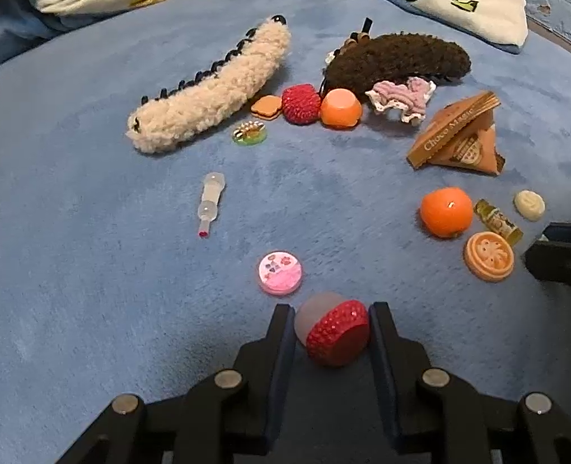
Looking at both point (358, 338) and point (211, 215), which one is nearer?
point (358, 338)

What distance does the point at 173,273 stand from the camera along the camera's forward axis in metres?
0.14

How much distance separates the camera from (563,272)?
0.11 meters

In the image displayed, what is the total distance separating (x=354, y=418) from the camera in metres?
0.10

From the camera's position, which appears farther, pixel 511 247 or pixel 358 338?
pixel 511 247

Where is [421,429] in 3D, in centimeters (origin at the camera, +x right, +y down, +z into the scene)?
(2.9, 4.5, 6.4)

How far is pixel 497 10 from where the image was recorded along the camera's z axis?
0.29 m

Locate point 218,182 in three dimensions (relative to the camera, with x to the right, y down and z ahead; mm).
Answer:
(-33, -23, 164)

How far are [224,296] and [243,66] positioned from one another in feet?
0.46

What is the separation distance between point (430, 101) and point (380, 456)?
0.22m

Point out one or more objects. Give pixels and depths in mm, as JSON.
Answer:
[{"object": "red ball", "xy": [336, 331], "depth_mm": 107}]

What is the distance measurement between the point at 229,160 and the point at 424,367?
0.470 ft

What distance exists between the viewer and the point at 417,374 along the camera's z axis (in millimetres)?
78

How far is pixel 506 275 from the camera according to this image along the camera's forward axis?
129 millimetres

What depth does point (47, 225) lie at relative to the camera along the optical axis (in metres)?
0.16

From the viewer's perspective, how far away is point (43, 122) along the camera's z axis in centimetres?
22.9

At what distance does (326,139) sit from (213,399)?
15.6cm
